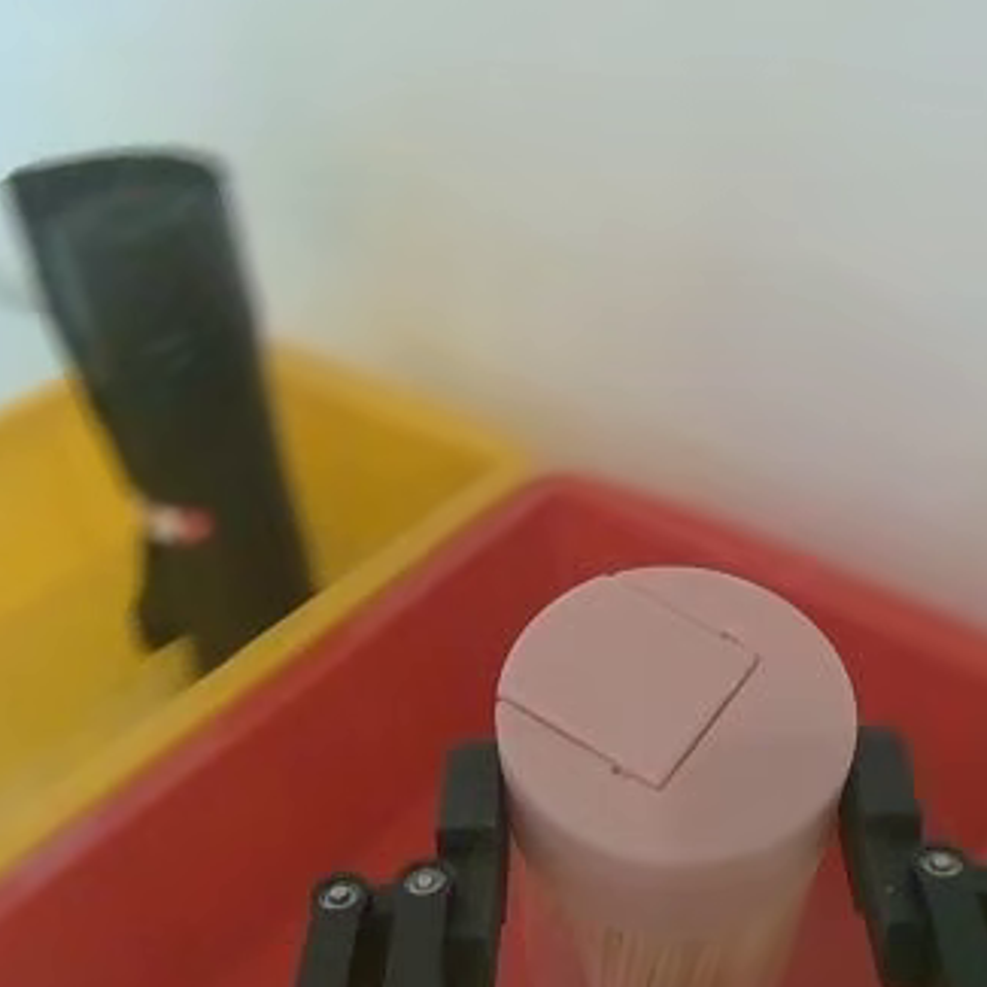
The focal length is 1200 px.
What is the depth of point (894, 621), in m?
0.305
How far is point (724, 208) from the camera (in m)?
0.315
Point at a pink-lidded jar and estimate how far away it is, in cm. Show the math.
Location: (672, 706)
Endpoints: (513, 807), (840, 788)
Size in the image = √((840 − 513)² + (807 − 788)²) = 328 px
Actual size ≈ 4.3 cm
Depth = focal length × actual size ÷ size in the image = 1200 × 4.3 ÷ 328 = 15.7 cm
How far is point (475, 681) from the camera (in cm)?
34.6
